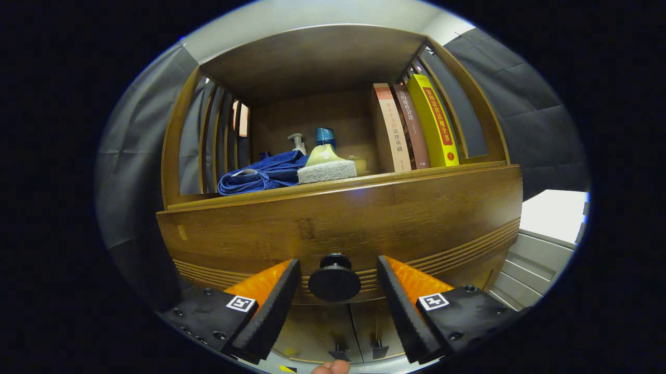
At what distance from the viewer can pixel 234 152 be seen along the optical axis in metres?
0.433

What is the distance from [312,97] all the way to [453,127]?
48.2 centimetres

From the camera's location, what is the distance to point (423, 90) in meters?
0.299

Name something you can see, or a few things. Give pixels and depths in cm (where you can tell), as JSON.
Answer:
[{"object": "round dark knob", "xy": [334, 283]}, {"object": "crumpled blue towel", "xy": [260, 176]}, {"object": "brown wooden cabinet", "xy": [179, 135]}, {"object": "small low container", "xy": [359, 163]}, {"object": "white pump dispenser", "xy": [297, 141], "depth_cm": 52.9}, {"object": "blue cap", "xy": [325, 136], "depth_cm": 50.0}]

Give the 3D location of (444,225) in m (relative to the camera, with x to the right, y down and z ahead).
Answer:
(0.109, 0.037, 0.147)

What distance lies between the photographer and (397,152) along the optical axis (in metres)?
0.382

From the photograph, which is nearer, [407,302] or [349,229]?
[407,302]

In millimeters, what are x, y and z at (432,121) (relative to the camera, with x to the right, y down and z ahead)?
(220, -193, 320)

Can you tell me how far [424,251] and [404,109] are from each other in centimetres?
38.5

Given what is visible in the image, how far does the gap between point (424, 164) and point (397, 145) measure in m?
0.088

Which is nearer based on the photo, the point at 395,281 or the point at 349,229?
the point at 395,281

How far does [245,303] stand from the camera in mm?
61

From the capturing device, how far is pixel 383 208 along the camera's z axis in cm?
14.3

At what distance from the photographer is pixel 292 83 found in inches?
19.98

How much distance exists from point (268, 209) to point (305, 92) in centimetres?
59.1

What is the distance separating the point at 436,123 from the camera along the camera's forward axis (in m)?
0.311

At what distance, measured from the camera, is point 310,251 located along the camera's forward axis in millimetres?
146

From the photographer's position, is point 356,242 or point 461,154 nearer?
point 356,242
